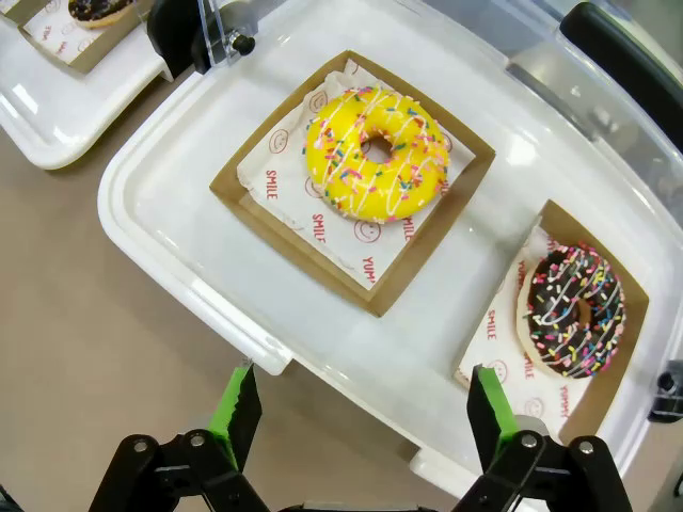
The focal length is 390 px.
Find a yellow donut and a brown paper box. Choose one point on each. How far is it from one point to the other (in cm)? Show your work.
Yellow donut: at (368, 191), depth ~ 22.7 cm
Brown paper box: at (376, 299), depth ~ 23.6 cm
Offset across the image ~ 6.5 cm
Depth offset = 23.6 - 22.7 = 0.9 cm
Straight-line distance = sqrt(offset across the image**2 + depth offset**2) = sqrt(6.5**2 + 0.9**2) = 6.6 cm
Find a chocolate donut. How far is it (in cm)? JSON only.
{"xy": [570, 303], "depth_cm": 22.1}
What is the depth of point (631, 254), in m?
0.27
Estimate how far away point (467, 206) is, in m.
0.26
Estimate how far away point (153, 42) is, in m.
0.22
